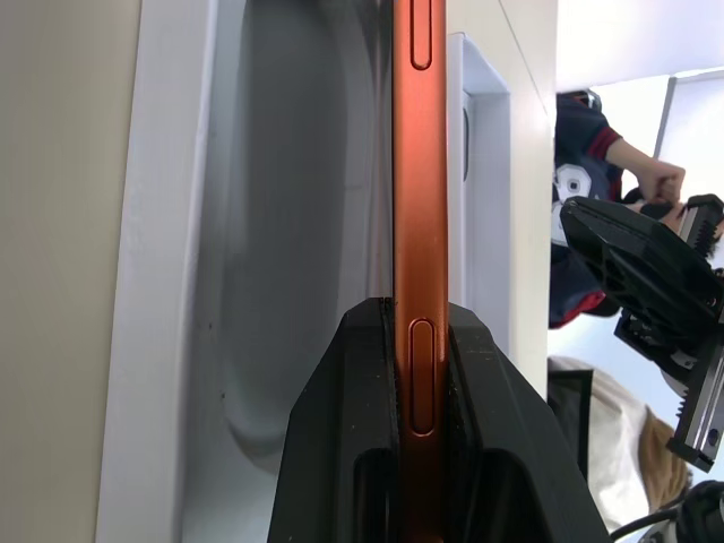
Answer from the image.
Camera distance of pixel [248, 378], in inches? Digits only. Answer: 4.2
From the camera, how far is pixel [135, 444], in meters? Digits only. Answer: 0.081
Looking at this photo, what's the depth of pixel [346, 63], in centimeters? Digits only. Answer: 14.3
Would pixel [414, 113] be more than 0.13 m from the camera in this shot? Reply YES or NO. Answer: NO
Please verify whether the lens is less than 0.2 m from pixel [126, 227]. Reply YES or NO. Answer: YES
